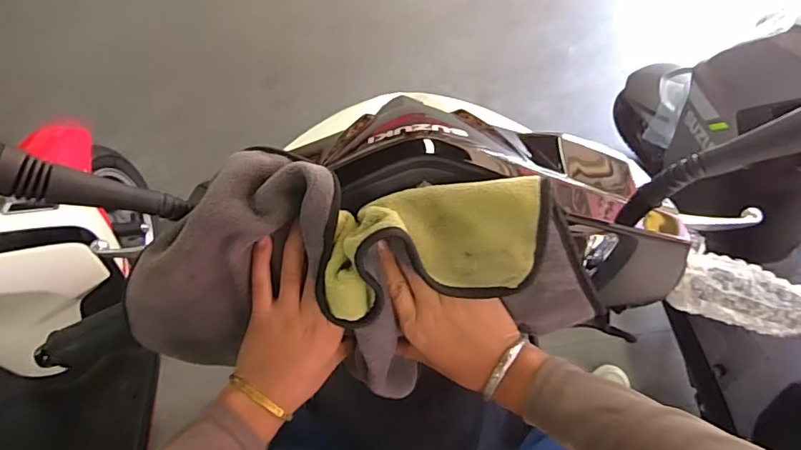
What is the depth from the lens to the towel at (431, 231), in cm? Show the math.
Edges: (140, 254), (599, 305)
Actual size across the line of sight ~ 38.6 cm
Size in pixels = sqrt((599 - 140)**2 + (305 - 254)**2) = 462 px
Focal length ~ 510 px
Depth = focal length * actual size / size in pixels = 510 * 38.6 / 462 = 42.6 cm
